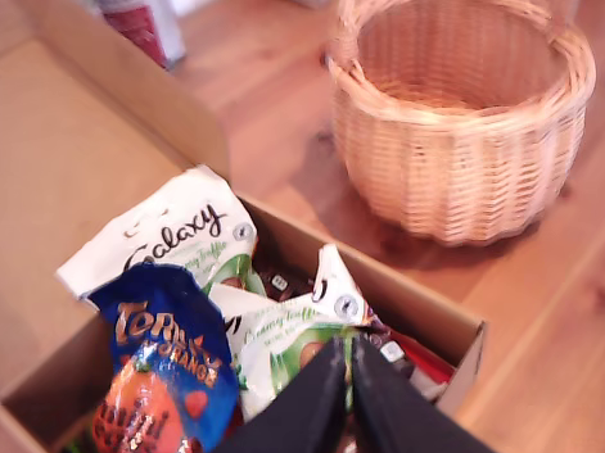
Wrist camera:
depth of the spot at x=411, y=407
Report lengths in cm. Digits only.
9.5

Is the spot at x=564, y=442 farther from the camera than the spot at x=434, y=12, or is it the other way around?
spot at x=434, y=12

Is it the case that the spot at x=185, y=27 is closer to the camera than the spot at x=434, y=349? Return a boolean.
false

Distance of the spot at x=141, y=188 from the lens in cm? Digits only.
41.0

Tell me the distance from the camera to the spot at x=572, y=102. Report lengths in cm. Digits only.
36.6

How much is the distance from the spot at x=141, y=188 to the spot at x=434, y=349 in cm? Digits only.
22.8

